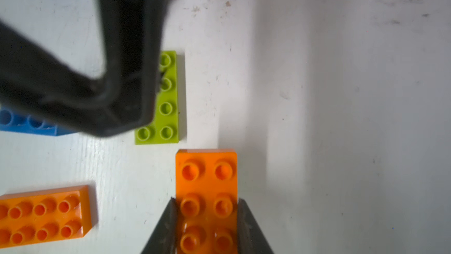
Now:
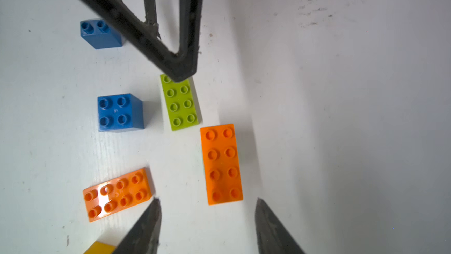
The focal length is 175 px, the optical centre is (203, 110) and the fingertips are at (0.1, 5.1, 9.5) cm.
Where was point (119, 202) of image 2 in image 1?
[36, 234]
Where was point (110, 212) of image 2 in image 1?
[20, 243]
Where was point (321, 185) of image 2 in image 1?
out of view
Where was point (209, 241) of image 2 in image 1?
out of view
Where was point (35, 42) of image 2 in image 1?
out of view
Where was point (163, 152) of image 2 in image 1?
[118, 169]
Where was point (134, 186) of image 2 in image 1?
[62, 215]
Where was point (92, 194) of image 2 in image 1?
out of view
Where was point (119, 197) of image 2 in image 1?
[37, 225]
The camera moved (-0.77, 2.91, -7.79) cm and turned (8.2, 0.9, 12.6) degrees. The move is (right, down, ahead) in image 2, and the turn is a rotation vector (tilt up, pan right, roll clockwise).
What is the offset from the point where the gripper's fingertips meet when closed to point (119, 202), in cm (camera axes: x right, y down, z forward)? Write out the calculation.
Same point in image 1: (36, 234)
Lens distortion: small
Without the rotation = (36, 234) rotated by (-8.2, -0.9, -12.6) degrees = (45, 320)
Shift in y = 320 - 202 = 118 px
Pixels from centre = 320 - 110 = 210 px
Depth = (focal length · move down - pixels from centre · move ahead) / shift = (175 · 2.91 - 210 · (-7.79)) / 118 = (509.25 - (-1635.9)) / 118 = 2145.15 / 118 = 18.2 cm
Right of the camera ≈ -8.8 cm
Down from the camera ≈ 9.0 cm
From the fingertips = (right, down, depth) - fingertips = (-8.8, 9.0, 18.2) - (0.1, 5.1, 9.5) = (-8.9, 3.9, 8.7) cm
Is that point where the fingertips would close? no
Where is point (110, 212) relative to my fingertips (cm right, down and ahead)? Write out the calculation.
Same point in image 1: (20, 243)
Lens distortion: small
Without the rotation = (20, 243) rotated by (-8.2, -0.9, -12.6) degrees = (27, 337)
Shift in y = 337 - 212 = 125 px
Pixels from centre = 337 - 110 = 227 px
Depth = (focal length · move down - pixels from centre · move ahead) / shift = (175 · 2.91 - 227 · (-7.79)) / 125 = (509.25 - (-1768.33)) / 125 = 2277.58 / 125 = 18.2 cm
Right of the camera ≈ -9.7 cm
Down from the camera ≈ 9.9 cm
From the fingertips = (right, down, depth) - fingertips = (-9.7, 9.9, 18.2) - (0.1, 5.1, 9.5) = (-9.8, 4.8, 8.7) cm
Is that point where the fingertips would close? no
